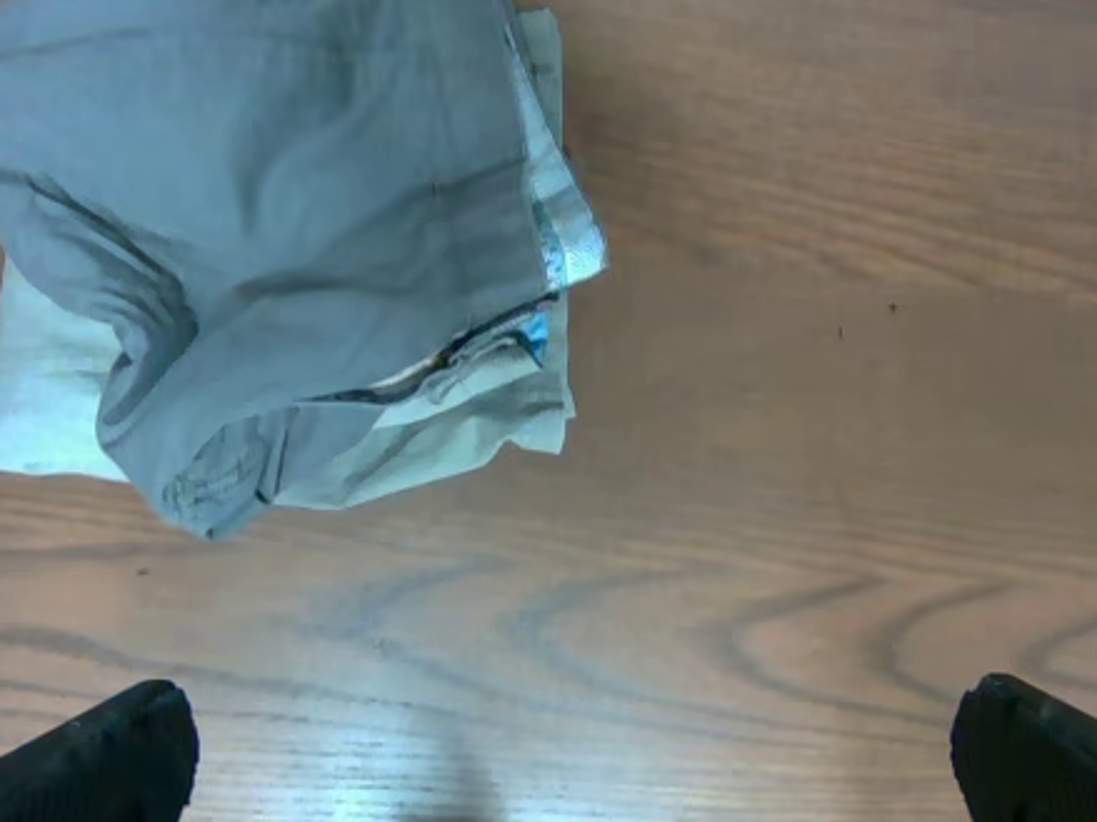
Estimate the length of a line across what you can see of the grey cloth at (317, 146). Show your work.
Real span: about 24.7 cm
Edge pixels: (52, 299), (505, 39)
Span in the image = sqrt((505 - 52)^2 + (299 - 39)^2) = 522 px
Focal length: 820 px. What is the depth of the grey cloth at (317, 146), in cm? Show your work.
Distance from the camera = focal length * real span / span in the image = 820 * 24.7 / 522 = 38.8 cm
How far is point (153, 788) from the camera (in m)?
0.09
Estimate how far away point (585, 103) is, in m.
0.48
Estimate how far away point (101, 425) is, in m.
0.36
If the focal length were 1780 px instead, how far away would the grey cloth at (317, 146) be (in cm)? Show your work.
Distance from the camera = focal length * real span / span in the image = 1780 * 24.7 / 522 = 84.2 cm
